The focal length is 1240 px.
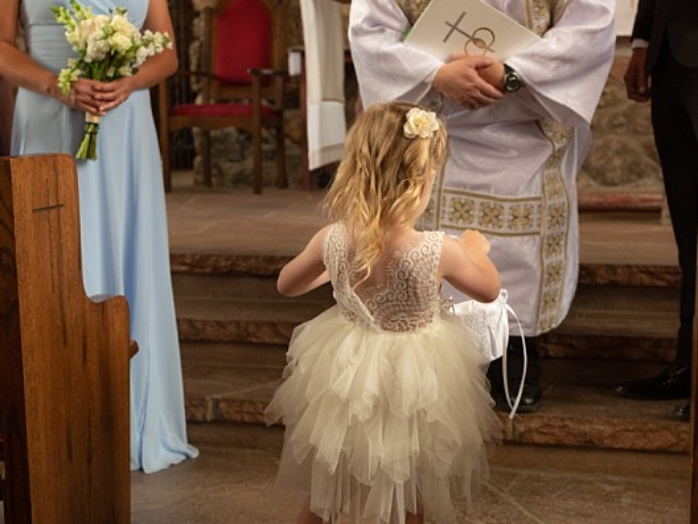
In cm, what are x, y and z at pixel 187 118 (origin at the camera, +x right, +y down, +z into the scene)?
(-102, -90, 784)

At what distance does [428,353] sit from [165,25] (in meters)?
1.86

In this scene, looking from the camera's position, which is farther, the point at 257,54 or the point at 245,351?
the point at 257,54

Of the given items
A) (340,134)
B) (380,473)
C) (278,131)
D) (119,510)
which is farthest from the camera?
(278,131)

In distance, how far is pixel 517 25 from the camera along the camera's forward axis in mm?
3497

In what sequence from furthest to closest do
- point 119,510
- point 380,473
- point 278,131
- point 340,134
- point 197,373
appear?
point 278,131 > point 340,134 > point 197,373 > point 119,510 > point 380,473

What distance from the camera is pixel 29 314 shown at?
8.45ft

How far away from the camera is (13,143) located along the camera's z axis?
3813 millimetres

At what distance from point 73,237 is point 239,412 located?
1402 millimetres

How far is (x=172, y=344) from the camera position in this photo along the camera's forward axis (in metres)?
3.86

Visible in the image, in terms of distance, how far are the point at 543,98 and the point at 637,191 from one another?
4.30 meters

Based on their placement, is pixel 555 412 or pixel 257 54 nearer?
pixel 555 412

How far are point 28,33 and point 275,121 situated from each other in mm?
4212

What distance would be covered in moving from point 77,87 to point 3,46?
0.28 metres

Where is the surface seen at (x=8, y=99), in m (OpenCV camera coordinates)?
(-1.10, -0.52, 4.05)

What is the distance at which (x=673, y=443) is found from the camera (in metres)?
3.66

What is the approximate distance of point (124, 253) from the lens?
3823mm

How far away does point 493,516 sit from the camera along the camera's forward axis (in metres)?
3.35

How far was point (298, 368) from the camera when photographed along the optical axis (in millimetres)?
2576

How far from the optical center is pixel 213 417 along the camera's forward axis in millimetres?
4097

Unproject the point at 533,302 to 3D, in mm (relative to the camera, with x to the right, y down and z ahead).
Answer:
(568, 124, 3805)

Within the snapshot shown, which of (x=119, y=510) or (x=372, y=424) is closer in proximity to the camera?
(x=372, y=424)

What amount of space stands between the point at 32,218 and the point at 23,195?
0.20 ft
